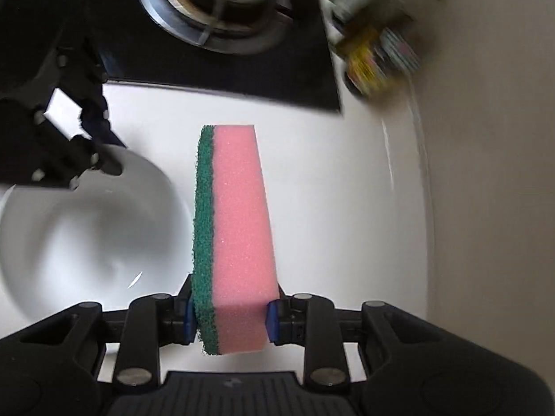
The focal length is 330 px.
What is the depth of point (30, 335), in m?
0.066
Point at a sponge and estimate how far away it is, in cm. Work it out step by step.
Position in the image: (234, 259)
Opposite edges: (194, 241), (271, 237)
Span in pixels = √((271 - 194)² + (241 - 237)²) = 77 px
True span ≈ 2.9 cm
Distance = focal length × true span / span in pixels = 330 × 2.9 / 77 = 12.4 cm
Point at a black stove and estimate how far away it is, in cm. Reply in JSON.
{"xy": [209, 4], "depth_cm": 35.0}
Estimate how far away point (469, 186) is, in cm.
32.3
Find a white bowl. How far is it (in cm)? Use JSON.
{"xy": [110, 243], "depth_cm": 29.7}
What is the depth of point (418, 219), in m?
0.393
